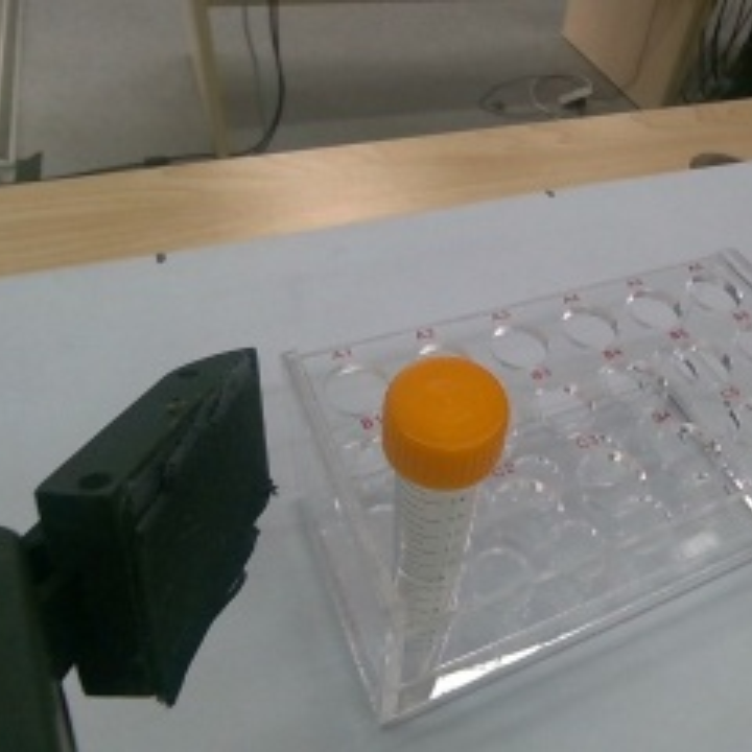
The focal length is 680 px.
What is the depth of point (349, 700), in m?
0.193
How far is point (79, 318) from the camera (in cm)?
27.6
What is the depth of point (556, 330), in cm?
20.0
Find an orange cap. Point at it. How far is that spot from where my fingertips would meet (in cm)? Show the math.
Where the fingertips would meet: at (523, 388), depth ≈ 11.2 cm
Orange cap: at (446, 405), depth ≈ 11.1 cm
Forward = object depth − fingertip depth = 11.1 − 11.2 = -0.1 cm
Right of the fingertips ≈ -1.3 cm
Down from the fingertips ≈ 0.3 cm
Distance = √(forward² + right² + down²) = √((-0.1)² + (-1.3)² + 0.3²) = 1.3 cm
